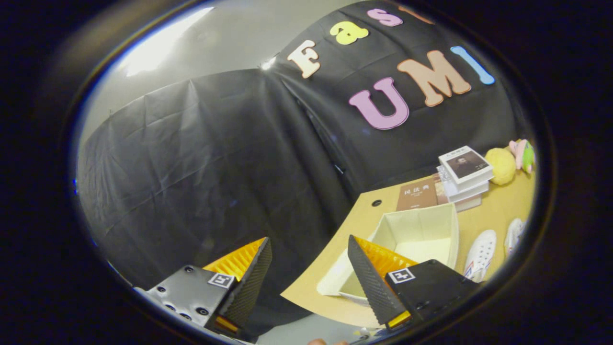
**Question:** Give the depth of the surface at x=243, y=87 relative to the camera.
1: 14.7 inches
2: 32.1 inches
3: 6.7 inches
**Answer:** 2

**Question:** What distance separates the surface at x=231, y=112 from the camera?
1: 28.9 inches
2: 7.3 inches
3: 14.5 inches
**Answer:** 1

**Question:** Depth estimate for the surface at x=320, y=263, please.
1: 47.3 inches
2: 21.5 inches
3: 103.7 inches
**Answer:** 2

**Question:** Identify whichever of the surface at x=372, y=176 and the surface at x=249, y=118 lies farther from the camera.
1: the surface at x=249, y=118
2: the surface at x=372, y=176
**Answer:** 2

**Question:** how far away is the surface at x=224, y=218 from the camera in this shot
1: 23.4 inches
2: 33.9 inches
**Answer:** 1

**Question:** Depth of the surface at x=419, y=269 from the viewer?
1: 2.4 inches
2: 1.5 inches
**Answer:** 1

